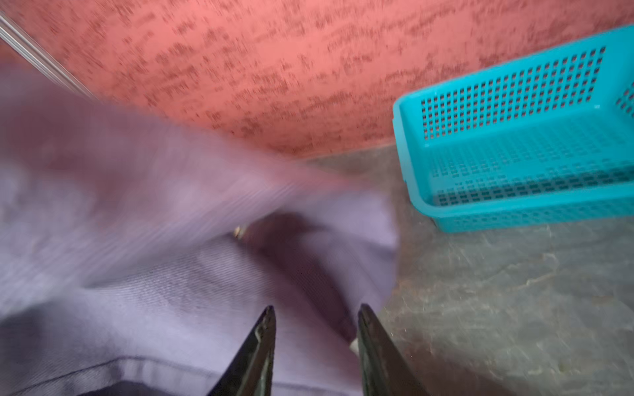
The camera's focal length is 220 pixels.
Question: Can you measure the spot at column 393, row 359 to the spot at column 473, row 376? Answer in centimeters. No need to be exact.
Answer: 28

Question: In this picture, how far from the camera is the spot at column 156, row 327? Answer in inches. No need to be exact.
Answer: 5

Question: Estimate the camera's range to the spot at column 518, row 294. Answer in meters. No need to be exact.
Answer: 0.27

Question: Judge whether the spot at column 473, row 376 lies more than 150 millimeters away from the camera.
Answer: Yes

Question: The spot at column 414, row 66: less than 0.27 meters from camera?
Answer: No

